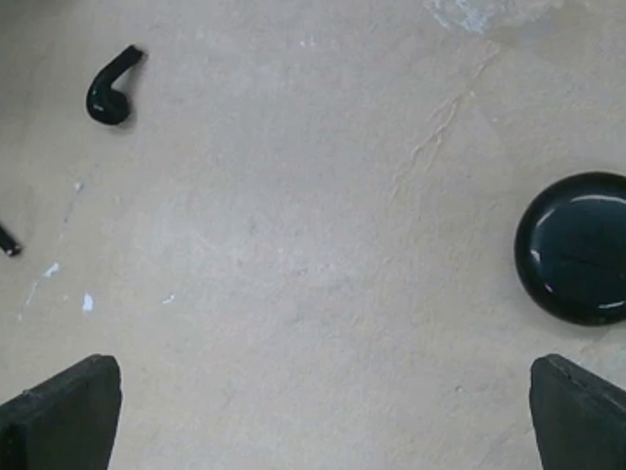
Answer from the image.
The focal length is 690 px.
The lateral shift required before the jaws line up with the black earbud at (x=109, y=104) is 0.084 m to the left.
Counting only the direction the gripper points, the black earbud at (x=109, y=104) is ahead of the jaw tips by 0.145 m.
